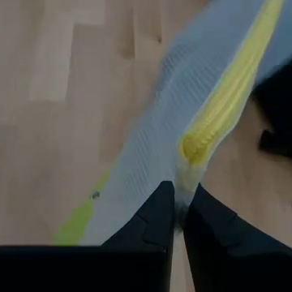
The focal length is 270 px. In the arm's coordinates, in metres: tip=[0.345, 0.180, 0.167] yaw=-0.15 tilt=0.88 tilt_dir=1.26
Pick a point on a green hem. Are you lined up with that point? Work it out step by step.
Green hem: at (80, 219)
Spot straight below the gripper: (127, 249)
Error right in the image ≈ -0.047 m
Error up in the image ≈ 0.023 m
Image right, in the arm's axes = (cos(yaw), sin(yaw)) = (cos(-0.15), sin(-0.15)) = (0.989, -0.149)
Image up, in the arm's axes = (-sin(yaw), cos(yaw)) = (0.149, 0.989)
Move = error right × image right + error up × image up = -0.047 × (0.989, -0.149) + 0.023 × (0.149, 0.989) = (-0.043, 0.030) m
Target = tip + move = (0.345, 0.180) + (-0.043, 0.030) = (0.302, 0.210) m
Length of the move = √((-0.043)² + 0.030²) = 0.052 m
Lined up (within 0.02 m)? 0.052 ≥ 0.02, so no
